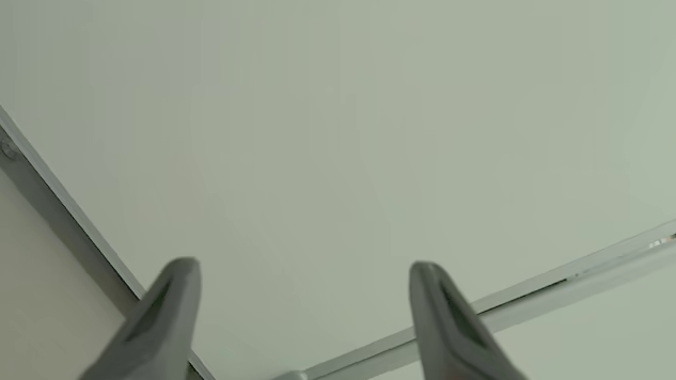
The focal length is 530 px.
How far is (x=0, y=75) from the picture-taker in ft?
2.337

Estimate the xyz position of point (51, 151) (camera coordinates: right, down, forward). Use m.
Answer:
(-0.430, -0.060, 0.758)

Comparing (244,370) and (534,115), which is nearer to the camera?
(534,115)

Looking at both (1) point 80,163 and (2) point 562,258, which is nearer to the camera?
(1) point 80,163

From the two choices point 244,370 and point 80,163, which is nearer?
point 80,163

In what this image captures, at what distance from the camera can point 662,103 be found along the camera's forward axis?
0.793 metres

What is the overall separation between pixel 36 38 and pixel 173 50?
188mm

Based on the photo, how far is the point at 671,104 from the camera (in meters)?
0.795

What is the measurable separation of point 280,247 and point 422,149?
26.9 cm

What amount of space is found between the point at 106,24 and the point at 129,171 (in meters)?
0.210

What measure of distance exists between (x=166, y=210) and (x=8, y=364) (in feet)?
1.026

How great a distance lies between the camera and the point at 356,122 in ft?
2.548

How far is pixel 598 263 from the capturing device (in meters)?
0.892

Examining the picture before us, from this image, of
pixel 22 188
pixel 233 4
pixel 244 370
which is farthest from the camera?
pixel 244 370

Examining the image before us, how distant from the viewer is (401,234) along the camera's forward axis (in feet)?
2.794

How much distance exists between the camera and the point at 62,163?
2.516 feet

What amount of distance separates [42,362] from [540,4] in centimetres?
83.0

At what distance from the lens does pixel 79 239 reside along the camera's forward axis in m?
0.881

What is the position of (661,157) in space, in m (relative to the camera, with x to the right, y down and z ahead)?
(0.482, -0.046, 0.827)

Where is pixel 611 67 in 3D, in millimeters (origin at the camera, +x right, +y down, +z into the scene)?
(374, -166, 770)

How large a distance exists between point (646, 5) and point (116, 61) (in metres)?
0.710

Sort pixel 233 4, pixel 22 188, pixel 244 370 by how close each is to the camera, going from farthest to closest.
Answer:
pixel 244 370 → pixel 22 188 → pixel 233 4

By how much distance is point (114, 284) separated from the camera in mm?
913
